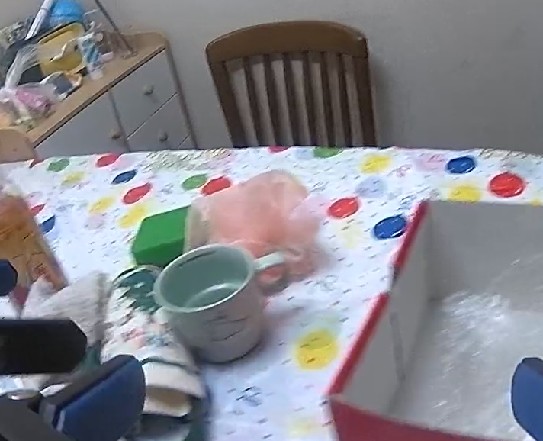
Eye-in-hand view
> Give an estimate of the distance between the surface at <437, 117> and the surface at <417, 365>. [inches] Leave out the unit.
42.5
> Estimate the distance between the camera and the surface at <496, 341>. [inches] Leave out the unit.
16.7
> Distance of the surface at <417, 365> from the lens? [inches] Leave out the unit.
17.0
> the surface at <435, 434> vs the surface at <411, 308>, which is further away
surface at <411, 308>
> What's the distance from my viewpoint to the surface at <486, 256>? [inches] Leave out the unit.
17.4
> Depth of the surface at <437, 117> from the viewer? [inches] Leave out the unit.
54.9
> Is the gap between the camera and the surface at <304, 25> smaller than 68in? (yes/no)
Yes.
